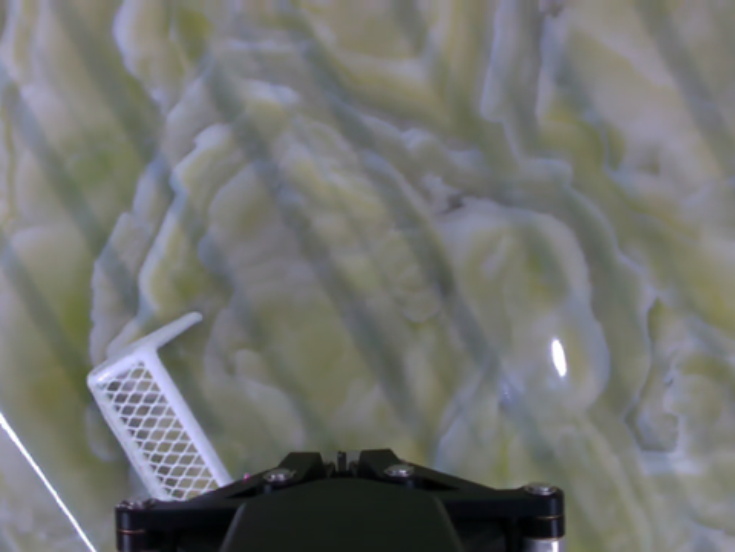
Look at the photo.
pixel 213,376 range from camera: 30.2 cm
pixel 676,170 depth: 27.7 cm
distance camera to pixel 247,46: 28.3 cm
